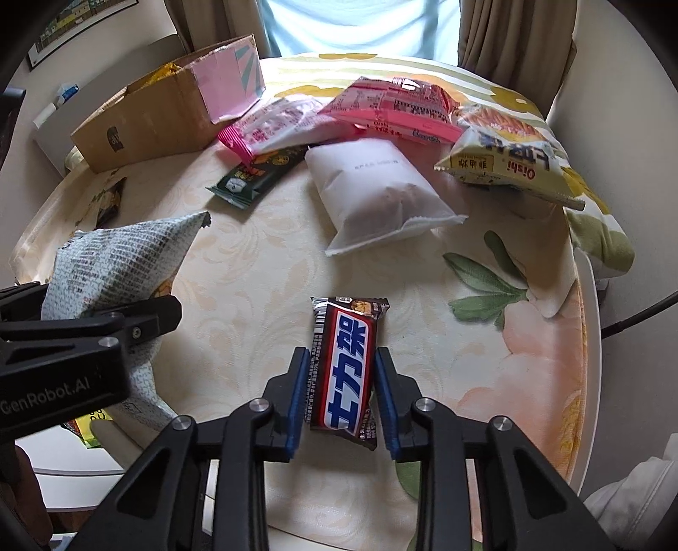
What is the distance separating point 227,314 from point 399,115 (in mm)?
189

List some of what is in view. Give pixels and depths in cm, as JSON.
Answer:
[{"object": "chocolate bar", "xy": [345, 364], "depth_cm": 10.2}, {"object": "desk", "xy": [255, 262], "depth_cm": 15.5}]

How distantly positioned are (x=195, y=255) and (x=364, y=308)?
0.412ft

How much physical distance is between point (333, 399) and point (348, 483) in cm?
5.0

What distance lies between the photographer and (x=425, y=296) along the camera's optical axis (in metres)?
0.140

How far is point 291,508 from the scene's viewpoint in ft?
0.304

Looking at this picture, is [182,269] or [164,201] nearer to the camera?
[182,269]

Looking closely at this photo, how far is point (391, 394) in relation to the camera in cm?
8.1

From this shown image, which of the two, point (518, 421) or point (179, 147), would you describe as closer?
point (518, 421)

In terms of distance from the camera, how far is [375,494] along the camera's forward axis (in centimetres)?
9.6

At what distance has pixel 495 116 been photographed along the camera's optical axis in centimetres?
15.5

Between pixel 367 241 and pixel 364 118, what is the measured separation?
0.394 feet

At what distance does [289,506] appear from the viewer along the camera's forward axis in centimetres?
9.3

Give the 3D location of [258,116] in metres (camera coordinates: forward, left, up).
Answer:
(0.201, 0.079, 0.166)

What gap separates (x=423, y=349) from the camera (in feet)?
0.419

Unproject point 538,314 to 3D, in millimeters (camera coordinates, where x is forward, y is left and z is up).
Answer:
(131, -126, -16)

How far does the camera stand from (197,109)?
0.185 metres
